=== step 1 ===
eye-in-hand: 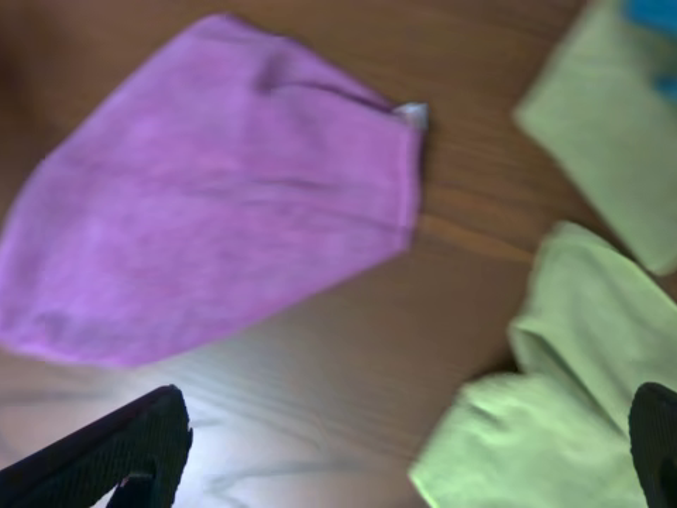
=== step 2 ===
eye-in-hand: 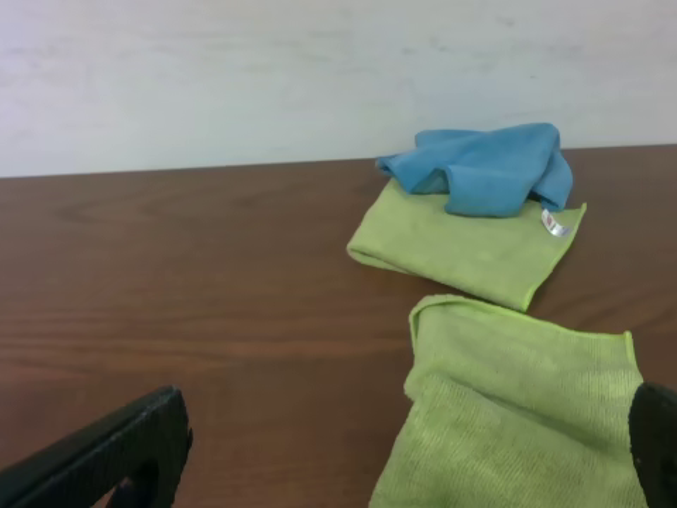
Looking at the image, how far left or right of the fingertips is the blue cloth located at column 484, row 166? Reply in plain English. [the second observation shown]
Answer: The left-right offset of the blue cloth located at column 484, row 166 with respect to the end effector is 3.2 inches right.
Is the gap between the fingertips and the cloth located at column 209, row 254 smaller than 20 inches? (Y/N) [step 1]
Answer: Y
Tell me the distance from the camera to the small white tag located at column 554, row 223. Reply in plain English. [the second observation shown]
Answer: The estimated depth of the small white tag located at column 554, row 223 from the camera is 17.8 inches.
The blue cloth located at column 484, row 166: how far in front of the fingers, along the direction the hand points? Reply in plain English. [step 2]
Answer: Only counting the approach direction, the blue cloth located at column 484, row 166 is forward of the fingertip plane by 15.6 inches.
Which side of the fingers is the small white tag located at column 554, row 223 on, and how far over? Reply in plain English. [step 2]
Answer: The side offset from the fingertips to the small white tag located at column 554, row 223 works out to 5.9 inches right.
